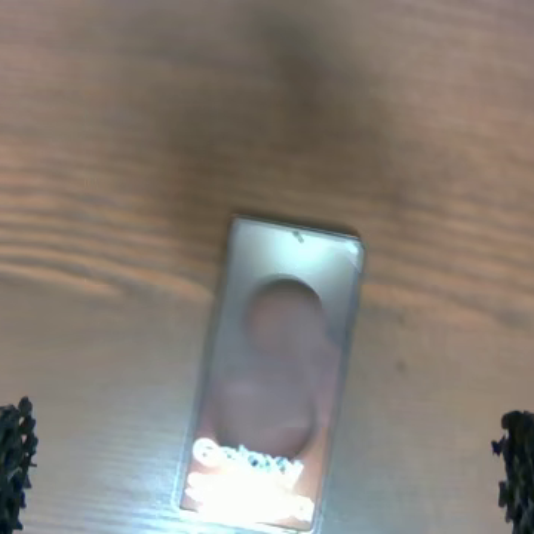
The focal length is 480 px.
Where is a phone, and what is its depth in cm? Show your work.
Pixel: (289, 291)
Edge pixels: (205, 364), (340, 387)
Span in pixels = √((340 - 205)² + (387 - 364)²) = 137 px
Physical span ≈ 7.5 cm
Depth = focal length · physical span / span in pixels = 480 · 7.5 / 137 = 26.3 cm
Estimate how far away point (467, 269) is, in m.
0.289
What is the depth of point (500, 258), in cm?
29.1
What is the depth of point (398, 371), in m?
0.280
